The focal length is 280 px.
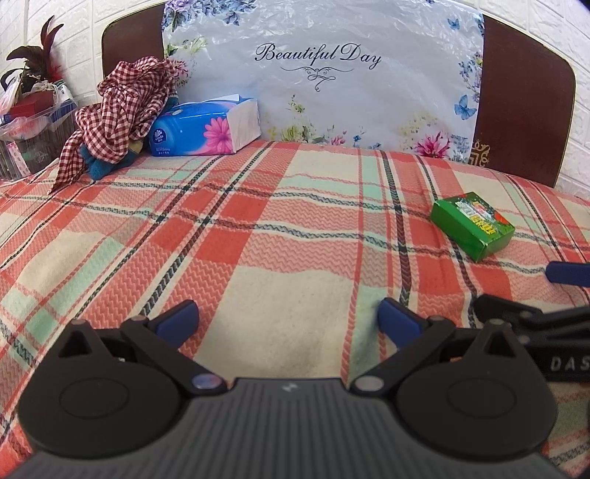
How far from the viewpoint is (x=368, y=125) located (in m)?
0.350

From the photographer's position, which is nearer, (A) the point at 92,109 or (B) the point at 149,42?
(A) the point at 92,109

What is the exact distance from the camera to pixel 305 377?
0.370 ft

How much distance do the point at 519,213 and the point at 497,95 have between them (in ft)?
0.616

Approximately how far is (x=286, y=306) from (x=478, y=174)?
0.317 m

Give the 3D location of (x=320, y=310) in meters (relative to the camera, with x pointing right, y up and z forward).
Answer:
(0.018, -0.039, 0.143)

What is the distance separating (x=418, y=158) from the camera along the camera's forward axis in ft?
1.046

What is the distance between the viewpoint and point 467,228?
0.571ft

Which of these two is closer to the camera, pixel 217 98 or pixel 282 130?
pixel 217 98

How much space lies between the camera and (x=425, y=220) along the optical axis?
0.695 ft

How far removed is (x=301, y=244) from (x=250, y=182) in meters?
0.098

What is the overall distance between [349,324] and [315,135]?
30.9 centimetres

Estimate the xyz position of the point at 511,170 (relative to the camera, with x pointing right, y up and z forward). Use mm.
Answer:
(358, 107, 323)

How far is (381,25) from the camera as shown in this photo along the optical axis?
263 mm

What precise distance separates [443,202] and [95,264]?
27.5 cm

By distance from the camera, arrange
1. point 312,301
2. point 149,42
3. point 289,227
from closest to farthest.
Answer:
point 312,301
point 289,227
point 149,42

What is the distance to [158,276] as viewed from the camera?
0.162 m

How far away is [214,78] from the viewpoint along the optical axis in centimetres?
34.7

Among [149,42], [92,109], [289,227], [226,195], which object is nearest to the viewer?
[289,227]

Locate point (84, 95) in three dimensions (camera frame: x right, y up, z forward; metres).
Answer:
(-0.431, 0.303, 0.408)

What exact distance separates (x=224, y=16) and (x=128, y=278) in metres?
0.364

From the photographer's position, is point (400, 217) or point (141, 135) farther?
point (141, 135)

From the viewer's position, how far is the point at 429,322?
0.303ft
